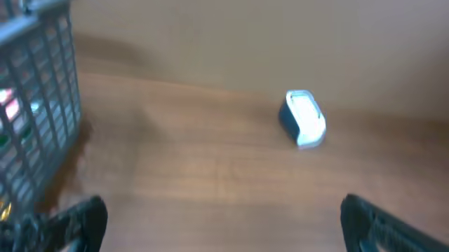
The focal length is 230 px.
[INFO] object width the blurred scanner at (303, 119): 10.6 centimeters
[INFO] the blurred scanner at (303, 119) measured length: 17.0 centimeters
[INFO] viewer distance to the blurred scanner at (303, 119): 56.9 centimeters
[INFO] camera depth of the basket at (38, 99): 30.2 centimeters
